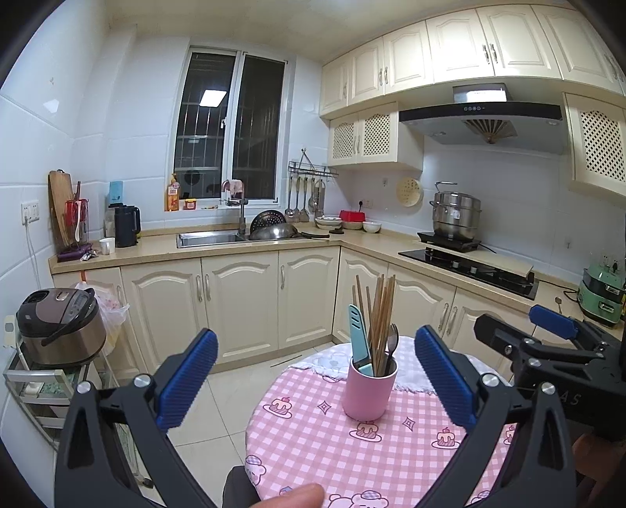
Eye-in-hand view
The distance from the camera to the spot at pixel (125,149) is 1.07 m.
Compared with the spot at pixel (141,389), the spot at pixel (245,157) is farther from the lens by 1.62 m.
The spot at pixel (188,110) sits 1.32 m from the camera.
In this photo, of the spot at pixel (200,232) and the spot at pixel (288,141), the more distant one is the spot at pixel (288,141).
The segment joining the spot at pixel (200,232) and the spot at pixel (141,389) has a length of 1.63 m.
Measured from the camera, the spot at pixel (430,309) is 1.02 m away.
